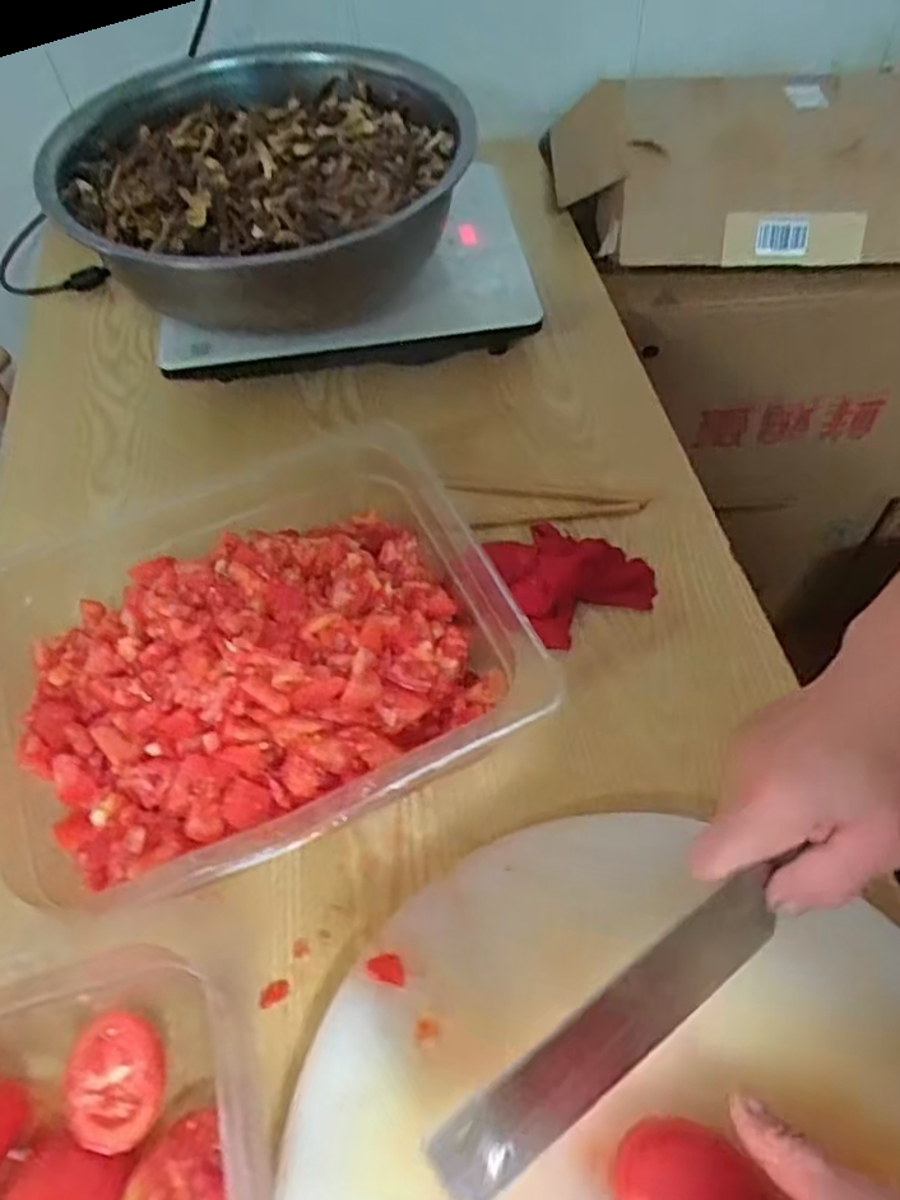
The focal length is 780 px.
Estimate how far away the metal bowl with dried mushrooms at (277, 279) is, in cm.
70.2
